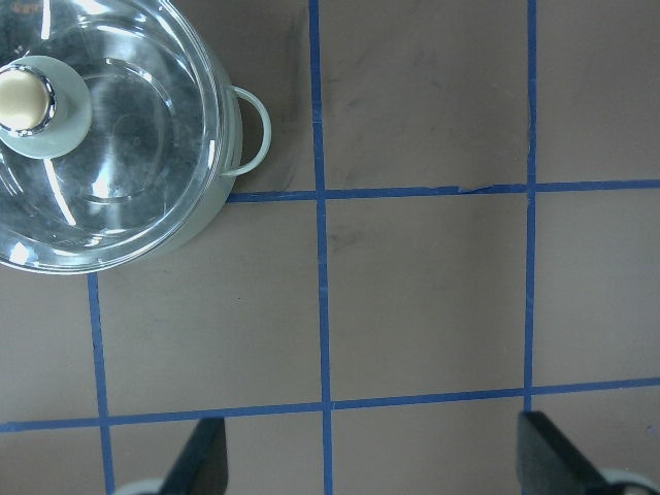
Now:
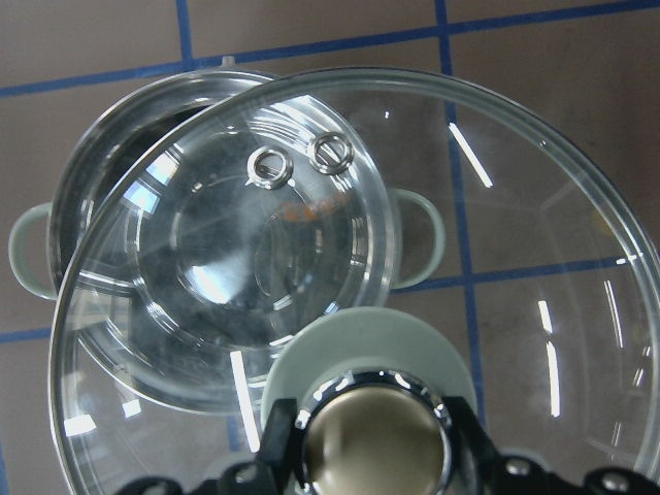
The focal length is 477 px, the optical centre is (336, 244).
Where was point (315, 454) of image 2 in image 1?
moved
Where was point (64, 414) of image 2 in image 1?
out of view
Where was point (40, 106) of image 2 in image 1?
out of view
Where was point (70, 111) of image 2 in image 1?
out of view
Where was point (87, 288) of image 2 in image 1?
out of view
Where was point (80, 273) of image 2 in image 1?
out of view
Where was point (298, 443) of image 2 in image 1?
moved
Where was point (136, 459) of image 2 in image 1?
out of view
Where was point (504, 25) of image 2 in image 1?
out of view
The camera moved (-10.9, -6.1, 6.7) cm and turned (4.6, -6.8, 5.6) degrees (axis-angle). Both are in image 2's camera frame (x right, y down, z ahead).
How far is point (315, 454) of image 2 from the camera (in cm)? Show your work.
Match in image 1: it moved, so can't triangulate
Depth ≈ 13.2 cm
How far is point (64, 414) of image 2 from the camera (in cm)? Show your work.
Match in image 1: out of view, so can't triangulate
Depth ≈ 20.9 cm
